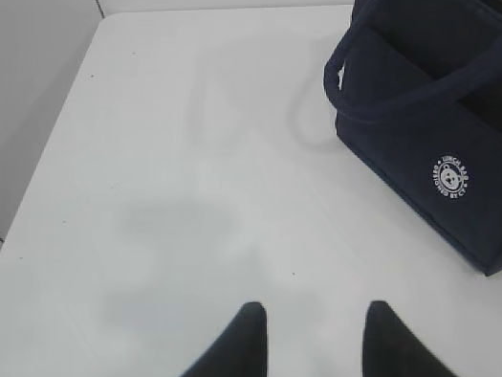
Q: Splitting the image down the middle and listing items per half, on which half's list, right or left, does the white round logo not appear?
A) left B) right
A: A
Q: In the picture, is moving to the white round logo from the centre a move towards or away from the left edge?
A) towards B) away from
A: B
